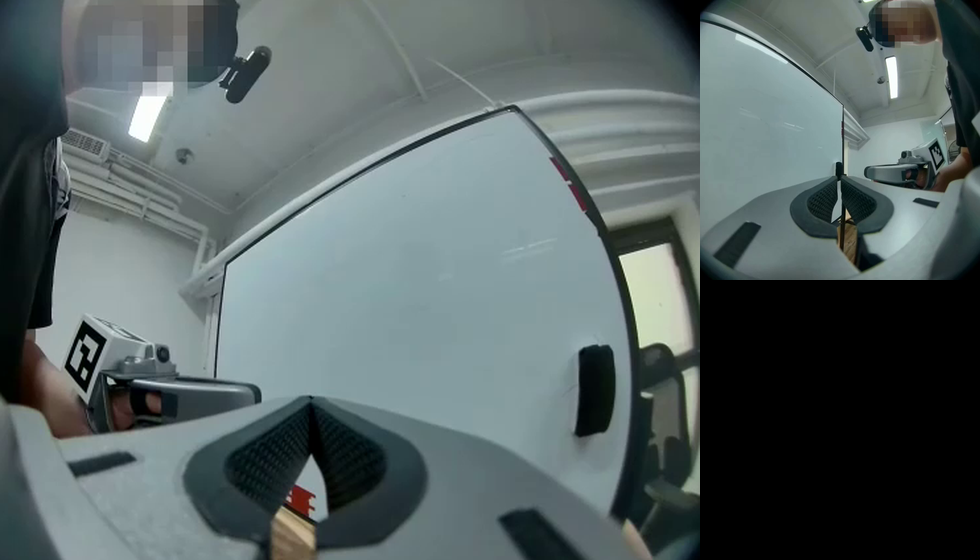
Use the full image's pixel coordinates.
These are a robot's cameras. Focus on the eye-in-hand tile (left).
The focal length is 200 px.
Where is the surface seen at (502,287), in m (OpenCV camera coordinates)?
(0.247, 0.007, 0.291)

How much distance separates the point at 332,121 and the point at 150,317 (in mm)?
2986

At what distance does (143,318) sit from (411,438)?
9.444 feet

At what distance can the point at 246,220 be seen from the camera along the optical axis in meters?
2.404

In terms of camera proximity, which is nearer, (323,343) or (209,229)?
(323,343)

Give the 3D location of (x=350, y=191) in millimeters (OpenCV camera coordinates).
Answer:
(6, -246, 537)

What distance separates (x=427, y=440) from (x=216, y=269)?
2008 mm

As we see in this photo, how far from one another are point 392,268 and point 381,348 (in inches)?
6.35

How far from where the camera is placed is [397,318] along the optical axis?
37.3cm

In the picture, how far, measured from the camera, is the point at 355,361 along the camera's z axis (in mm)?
392

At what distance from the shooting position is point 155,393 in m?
0.094

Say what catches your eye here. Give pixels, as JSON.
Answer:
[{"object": "black eraser", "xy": [593, 391]}]

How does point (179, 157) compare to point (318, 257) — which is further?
point (179, 157)

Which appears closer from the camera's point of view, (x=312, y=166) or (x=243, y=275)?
(x=243, y=275)

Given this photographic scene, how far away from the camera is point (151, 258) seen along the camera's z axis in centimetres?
179.2

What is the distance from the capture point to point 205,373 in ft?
6.486

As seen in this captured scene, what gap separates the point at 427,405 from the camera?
0.970 feet

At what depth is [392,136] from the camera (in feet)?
4.996
